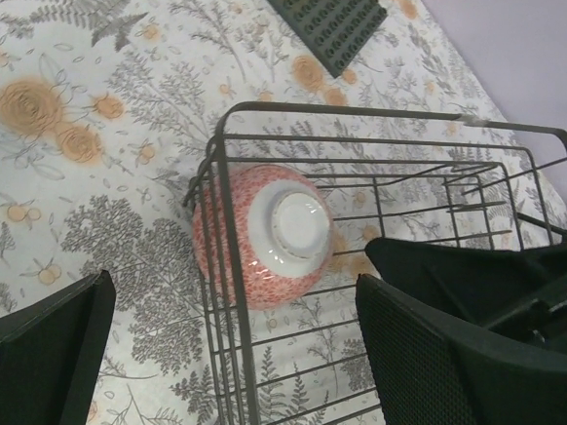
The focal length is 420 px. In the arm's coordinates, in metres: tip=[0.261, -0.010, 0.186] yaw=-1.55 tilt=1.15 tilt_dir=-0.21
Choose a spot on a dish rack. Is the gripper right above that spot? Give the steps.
Dish rack: at (429, 191)
Spot straight below the gripper: (120, 297)
Gap right in the image ≈ 0.341 m
Gap up in the image ≈ 0.129 m
Image right, in the arm's axes = (cos(yaw), sin(yaw)) = (cos(-1.55), sin(-1.55)) = (0.021, -1.000)
Image up, in the arm's axes = (-sin(yaw), cos(yaw)) = (1.000, 0.021)
Move = gap right * image right + gap up * image up = 0.341 * (0.021, -1.000) + 0.129 * (1.000, 0.021) = (0.136, -0.338) m
Target = tip + move = (0.261, -0.010) + (0.136, -0.338) = (0.397, -0.348) m
Length of the move = sqrt(0.136^2 + (-0.338)^2) = 0.364 m
Lined up (within 0.02 m)? 0.364 >= 0.02, so no
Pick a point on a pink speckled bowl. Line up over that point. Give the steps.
Pink speckled bowl: at (280, 207)
Spot straight below the gripper: (120, 297)
Gap right in the image ≈ 0.083 m
Gap up in the image ≈ 0.058 m
Image right, in the arm's axes = (cos(yaw), sin(yaw)) = (cos(-1.55), sin(-1.55)) = (0.021, -1.000)
Image up, in the arm's axes = (-sin(yaw), cos(yaw)) = (1.000, 0.021)
Move = gap right * image right + gap up * image up = 0.083 * (0.021, -1.000) + 0.058 * (1.000, 0.021) = (0.060, -0.082) m
Target = tip + move = (0.261, -0.010) + (0.060, -0.082) = (0.321, -0.092) m
Length of the move = sqrt(0.060^2 + (-0.082)^2) = 0.102 m
Lined up to begin with (within 0.02 m)? 0.102 >= 0.02, so no
